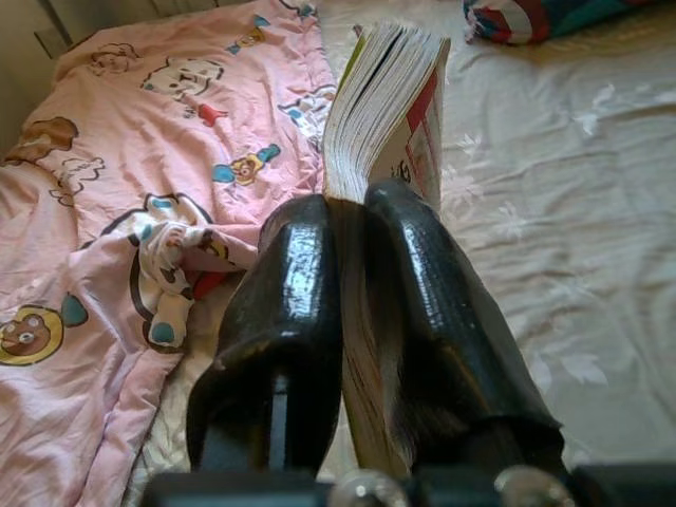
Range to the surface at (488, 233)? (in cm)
It's roughly 53.4 centimeters from the lens.
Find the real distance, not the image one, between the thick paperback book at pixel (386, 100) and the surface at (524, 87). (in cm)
About 74.5 centimeters apart.
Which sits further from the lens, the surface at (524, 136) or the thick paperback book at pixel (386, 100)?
The surface at (524, 136).
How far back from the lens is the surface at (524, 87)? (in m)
Maybe 0.735 meters.
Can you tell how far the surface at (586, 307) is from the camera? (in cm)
It's 44.3 centimeters away.
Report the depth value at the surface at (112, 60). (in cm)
Roughly 100.0 centimeters from the viewpoint.
